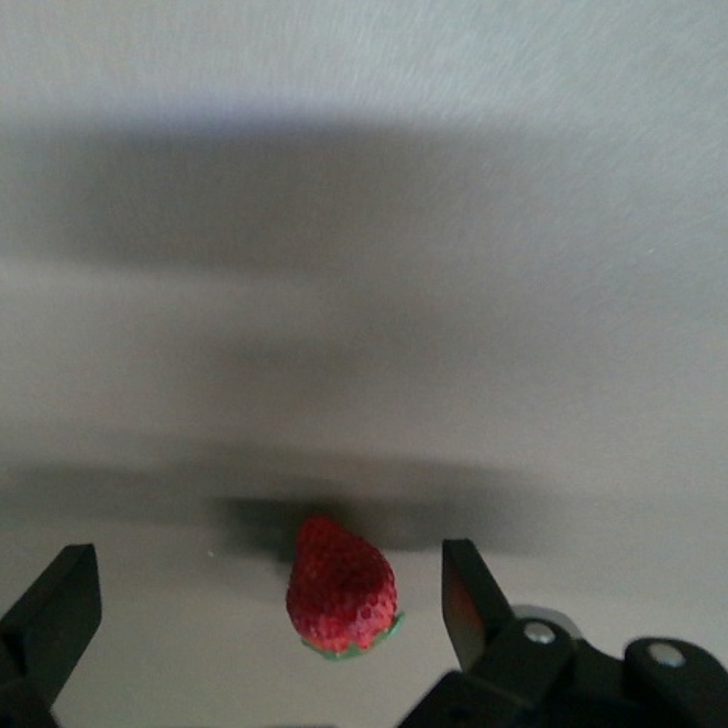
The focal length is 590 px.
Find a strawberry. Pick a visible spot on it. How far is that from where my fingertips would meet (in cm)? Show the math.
Where the fingertips would meet: at (272, 580), depth: about 16.4 cm
Strawberry: at (343, 583), depth: about 14.5 cm
Forward = object depth - fingertip depth = 14.5 - 16.4 = -1.9 cm
Right of the fingertips: about 1.9 cm
Down from the fingertips: about -0.6 cm
Total distance = sqrt(forward^2 + right^2 + down^2) = sqrt((-1.9)^2 + 1.9^2 + (-0.6)^2) = 2.8 cm
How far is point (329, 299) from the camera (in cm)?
14.2
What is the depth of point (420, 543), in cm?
16.4
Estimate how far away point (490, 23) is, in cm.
11.8
